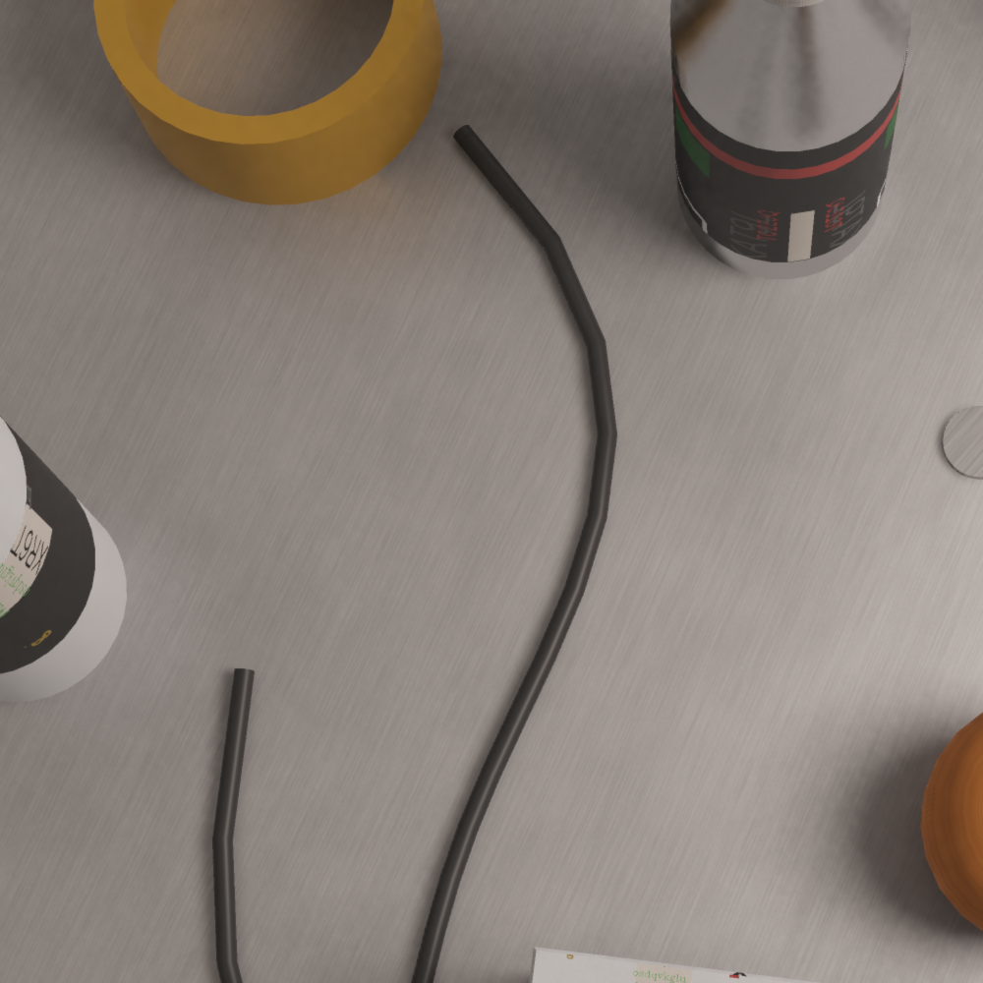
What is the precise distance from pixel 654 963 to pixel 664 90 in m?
0.266

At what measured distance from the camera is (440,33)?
2.626 ft

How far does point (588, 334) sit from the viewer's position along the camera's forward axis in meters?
0.772

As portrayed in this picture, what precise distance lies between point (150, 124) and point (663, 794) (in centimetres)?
23.4

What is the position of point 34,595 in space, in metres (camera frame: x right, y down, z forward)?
(-0.114, 0.026, 0.687)

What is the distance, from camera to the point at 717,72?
66.2 centimetres

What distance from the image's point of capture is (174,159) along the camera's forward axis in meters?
0.790

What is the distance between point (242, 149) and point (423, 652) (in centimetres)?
14.6

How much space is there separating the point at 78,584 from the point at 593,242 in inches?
7.07

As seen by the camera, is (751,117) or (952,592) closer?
(751,117)

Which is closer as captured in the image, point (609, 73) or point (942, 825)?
point (942, 825)

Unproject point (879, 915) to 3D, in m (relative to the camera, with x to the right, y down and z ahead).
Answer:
(0.103, 0.113, 0.732)

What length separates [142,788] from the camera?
0.756m

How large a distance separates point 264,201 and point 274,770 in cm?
16.4

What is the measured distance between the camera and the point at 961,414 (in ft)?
2.497

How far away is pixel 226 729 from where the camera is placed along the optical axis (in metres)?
0.754

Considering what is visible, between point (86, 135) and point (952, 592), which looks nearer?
point (952, 592)

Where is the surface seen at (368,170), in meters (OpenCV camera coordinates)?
(-0.035, -0.092, 0.789)

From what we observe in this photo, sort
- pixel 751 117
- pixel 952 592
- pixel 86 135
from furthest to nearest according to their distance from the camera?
pixel 86 135, pixel 952 592, pixel 751 117

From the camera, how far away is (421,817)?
74.8 centimetres

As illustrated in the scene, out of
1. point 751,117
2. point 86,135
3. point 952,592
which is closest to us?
point 751,117

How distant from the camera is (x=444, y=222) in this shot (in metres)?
0.789

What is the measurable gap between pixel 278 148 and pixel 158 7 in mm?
78
